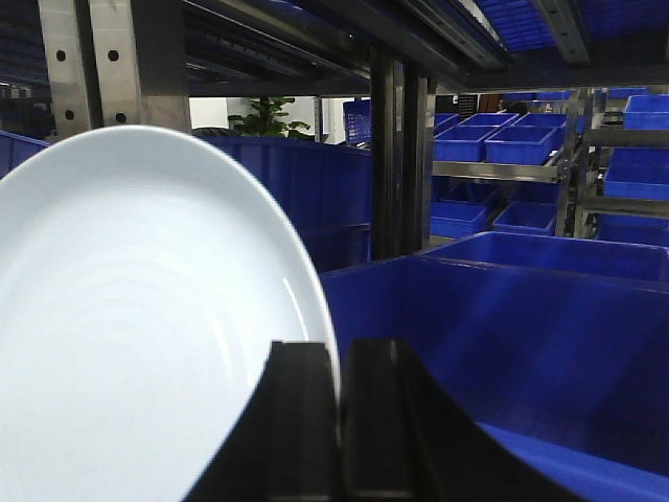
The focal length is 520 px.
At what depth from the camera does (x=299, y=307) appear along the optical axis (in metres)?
0.16

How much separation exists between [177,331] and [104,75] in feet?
1.14

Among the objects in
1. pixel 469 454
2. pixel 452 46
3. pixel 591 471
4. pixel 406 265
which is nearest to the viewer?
pixel 469 454

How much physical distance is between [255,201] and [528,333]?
0.54m

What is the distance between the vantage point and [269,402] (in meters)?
0.09

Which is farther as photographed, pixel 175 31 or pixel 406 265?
pixel 406 265

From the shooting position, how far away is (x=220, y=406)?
0.17m

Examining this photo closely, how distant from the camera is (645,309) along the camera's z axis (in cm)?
54.3

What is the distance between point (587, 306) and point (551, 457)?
39.8cm

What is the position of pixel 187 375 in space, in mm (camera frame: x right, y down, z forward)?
(-48, 47, 171)

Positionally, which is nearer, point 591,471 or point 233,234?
point 233,234

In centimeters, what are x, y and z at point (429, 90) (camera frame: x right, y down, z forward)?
(16.8, -25.3, 91.5)

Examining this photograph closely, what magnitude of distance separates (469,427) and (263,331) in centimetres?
9.4

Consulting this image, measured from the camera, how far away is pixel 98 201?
0.19 m

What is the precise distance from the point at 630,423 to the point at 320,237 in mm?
562

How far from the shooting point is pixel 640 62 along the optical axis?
2.928 ft

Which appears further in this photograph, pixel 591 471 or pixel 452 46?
pixel 452 46

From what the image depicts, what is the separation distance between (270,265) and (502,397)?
57.7 cm

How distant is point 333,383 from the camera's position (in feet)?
0.33

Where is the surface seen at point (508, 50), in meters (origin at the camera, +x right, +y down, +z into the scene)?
(0.318, -0.334, 0.949)

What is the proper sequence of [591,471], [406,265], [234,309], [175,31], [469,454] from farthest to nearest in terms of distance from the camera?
[406,265], [175,31], [591,471], [234,309], [469,454]

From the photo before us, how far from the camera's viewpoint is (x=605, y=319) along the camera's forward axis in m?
0.57

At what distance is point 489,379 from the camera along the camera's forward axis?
670mm
